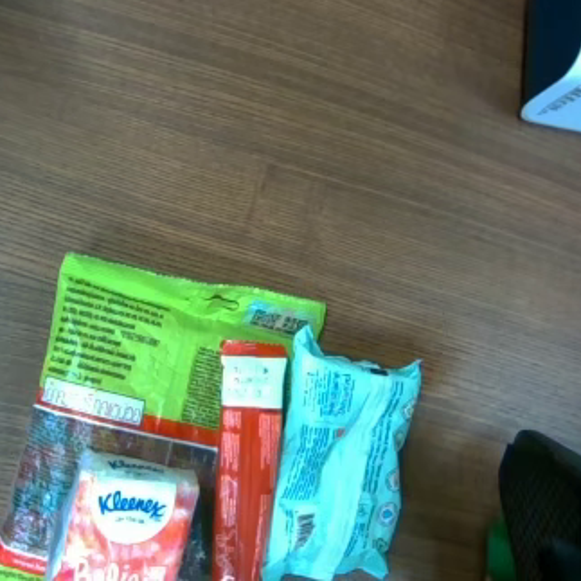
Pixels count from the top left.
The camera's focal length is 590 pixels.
In order to be centred horizontally, the green packet seen at (143, 322) would have to be shifted to the right.
With respect to the red packet seen at (254, 362), the fingertips show up on the left side of the frame.
